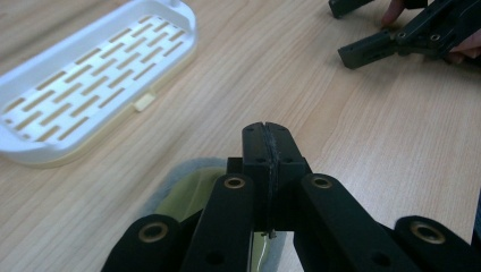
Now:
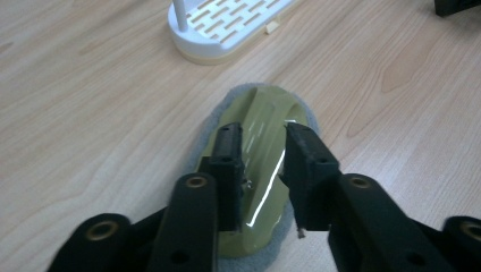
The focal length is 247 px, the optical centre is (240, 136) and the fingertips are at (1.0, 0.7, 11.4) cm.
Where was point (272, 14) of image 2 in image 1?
[141, 87]
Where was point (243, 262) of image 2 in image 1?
out of view
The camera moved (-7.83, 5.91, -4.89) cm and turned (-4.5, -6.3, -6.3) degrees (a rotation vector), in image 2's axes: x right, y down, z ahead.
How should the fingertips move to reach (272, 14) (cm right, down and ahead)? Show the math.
In image 1: (141, 87)
Lens distortion: small
Corrected for the turn = (141, 87) rotated by (4.5, 6.3, 6.3) degrees = (176, 60)
Disparity in x = 176 - 272 = -96 px
Pixels from centre = 176 - 240 = -64 px
Depth = (focal length * move right - pixels from centre * move ahead) / disparity = (247 * (-7.83) - (-64) * (-4.89)) / (-96) = (-1934.01 - 312.96) / (-96) = -2246.97 / (-96) = 23.4 cm
Right of the camera = (x - centre x) * depth / focal length = (272 - 240) * 23.4 / 247 = 3.0 cm
Down from the camera = (y - centre y) * depth / focal length = (14 - 136) * 23.4 / 247 = -11.6 cm
From the fingertips = (right, down, depth) - fingertips = (3.0, -11.6, 23.4) - (1.0, 0.7, 11.4) = (2.0, -12.3, 12.0) cm
If I closed now, would that point be between the fingertips? no
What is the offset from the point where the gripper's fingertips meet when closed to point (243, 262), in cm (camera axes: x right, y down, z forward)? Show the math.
In image 1: out of view, so can't triangulate
Estimated depth ~ 14.1 cm
Right of the camera = (x - centre x) * depth / focal length = (243 - 240) * 14.1 / 247 = 0.2 cm
Down from the camera = (y - centre y) * depth / focal length = (262 - 136) * 14.1 / 247 = 7.2 cm
From the fingertips = (right, down, depth) - fingertips = (0.2, 7.2, 14.1) - (1.0, 0.7, 11.4) = (-0.8, 6.5, 2.7) cm
If I closed now, would that point be between the fingertips? no
